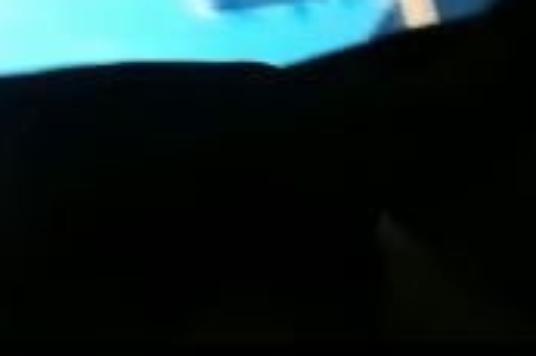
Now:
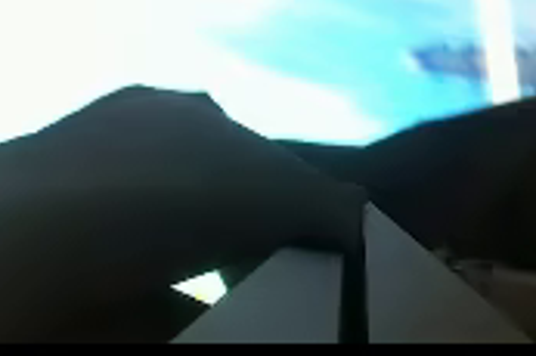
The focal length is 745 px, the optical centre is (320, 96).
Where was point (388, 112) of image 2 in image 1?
hidden
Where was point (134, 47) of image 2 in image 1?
out of view
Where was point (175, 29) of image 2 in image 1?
out of view
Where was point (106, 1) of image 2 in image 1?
out of view
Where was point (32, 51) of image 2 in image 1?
out of view
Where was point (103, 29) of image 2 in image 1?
out of view
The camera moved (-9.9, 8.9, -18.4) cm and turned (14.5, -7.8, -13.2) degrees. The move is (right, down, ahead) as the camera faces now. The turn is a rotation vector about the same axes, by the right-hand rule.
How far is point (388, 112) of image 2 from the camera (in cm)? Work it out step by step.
Match in image 1: hidden, so can't triangulate
Depth by eye ≈ 62.6 cm
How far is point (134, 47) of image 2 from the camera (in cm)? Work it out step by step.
Match in image 1: out of view, so can't triangulate
Depth by eye ≈ 53.7 cm
